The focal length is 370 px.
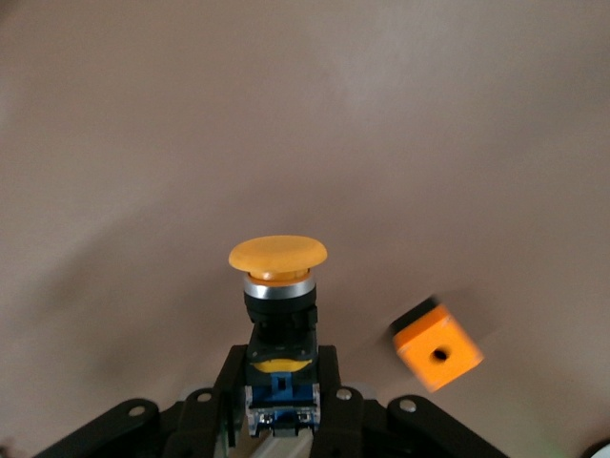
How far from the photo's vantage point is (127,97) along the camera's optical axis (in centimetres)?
45.3

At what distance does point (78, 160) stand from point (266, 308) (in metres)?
0.458

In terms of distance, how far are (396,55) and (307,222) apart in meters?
0.225

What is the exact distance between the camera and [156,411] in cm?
10.9

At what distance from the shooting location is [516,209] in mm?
461

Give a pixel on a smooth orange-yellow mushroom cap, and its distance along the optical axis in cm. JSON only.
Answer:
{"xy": [277, 257], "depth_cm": 13.6}

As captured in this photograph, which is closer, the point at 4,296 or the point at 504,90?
the point at 504,90

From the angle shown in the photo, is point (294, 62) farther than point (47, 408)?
No

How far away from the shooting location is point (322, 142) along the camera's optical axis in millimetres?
454

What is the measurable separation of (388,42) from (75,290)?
533 millimetres

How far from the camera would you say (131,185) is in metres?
0.482

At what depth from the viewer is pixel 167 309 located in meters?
0.526

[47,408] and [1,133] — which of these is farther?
[47,408]

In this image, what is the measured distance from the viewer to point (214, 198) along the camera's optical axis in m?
0.480

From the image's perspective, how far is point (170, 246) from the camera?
0.501 metres

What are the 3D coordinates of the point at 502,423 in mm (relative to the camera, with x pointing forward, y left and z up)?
(545, -292, -287)

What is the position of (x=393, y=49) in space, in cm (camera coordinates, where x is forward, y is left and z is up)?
(42.1, -9.9, 20.8)

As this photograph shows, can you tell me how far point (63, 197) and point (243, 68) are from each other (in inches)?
11.73
